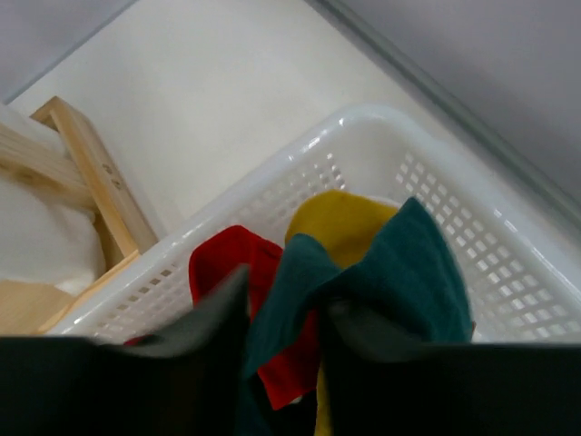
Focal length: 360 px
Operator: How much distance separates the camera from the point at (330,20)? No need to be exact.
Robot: 40 centimeters
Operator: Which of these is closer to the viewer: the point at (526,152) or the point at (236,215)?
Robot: the point at (236,215)
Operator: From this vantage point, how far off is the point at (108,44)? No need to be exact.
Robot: 47 centimeters
